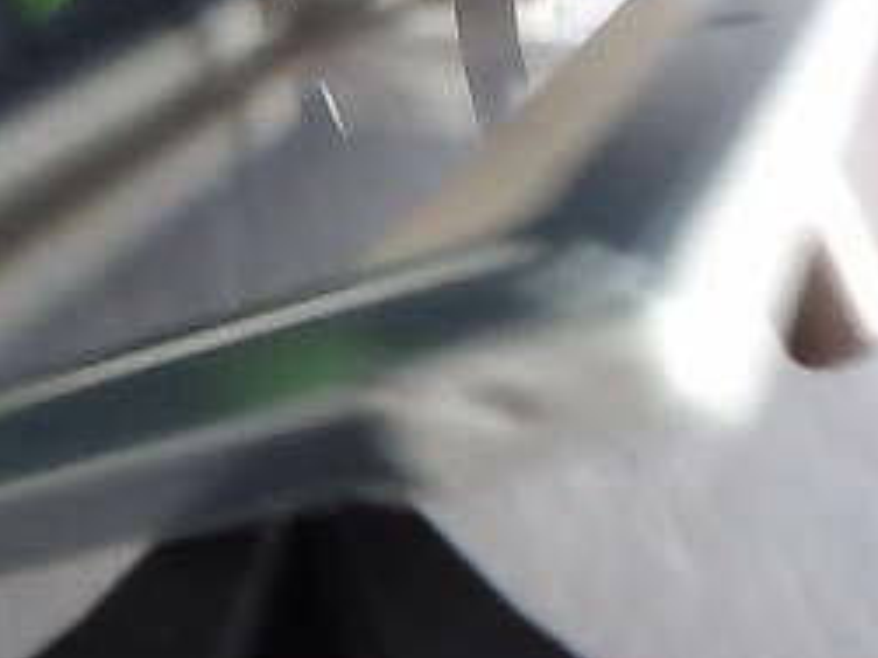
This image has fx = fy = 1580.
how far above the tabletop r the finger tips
144 mm

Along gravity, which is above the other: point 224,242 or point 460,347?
Point 460,347

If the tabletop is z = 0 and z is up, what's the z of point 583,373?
182 mm

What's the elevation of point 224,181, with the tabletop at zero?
0 mm

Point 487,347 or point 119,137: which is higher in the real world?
Point 487,347

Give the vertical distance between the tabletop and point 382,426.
170 mm

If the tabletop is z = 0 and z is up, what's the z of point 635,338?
186 mm

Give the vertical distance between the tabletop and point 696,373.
187 mm

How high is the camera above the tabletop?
224 mm

